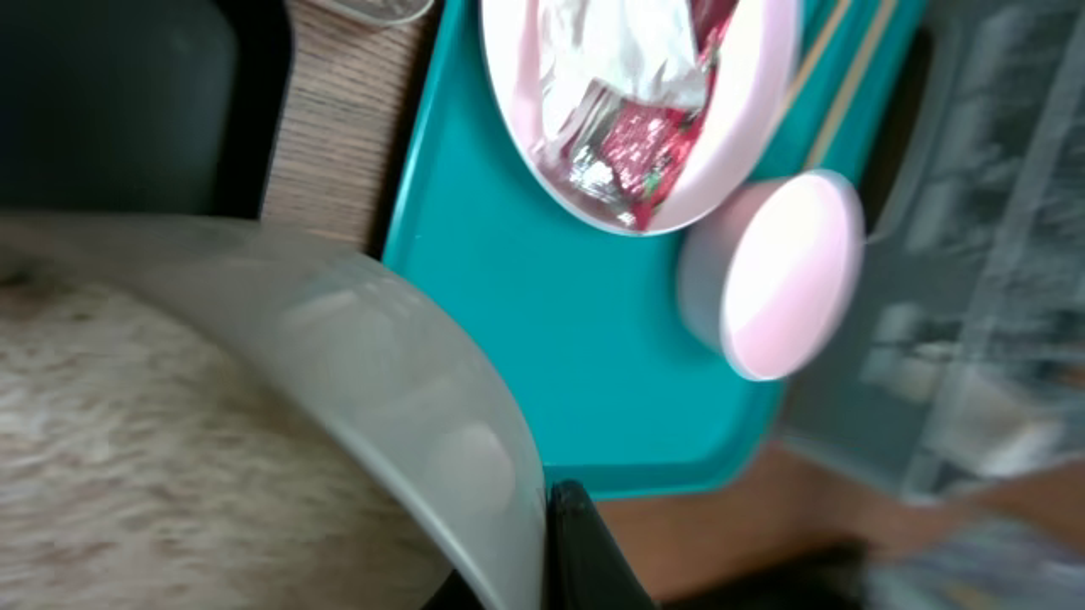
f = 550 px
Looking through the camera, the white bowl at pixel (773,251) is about 0.35 metres away.
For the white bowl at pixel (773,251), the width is 0.12 metres.
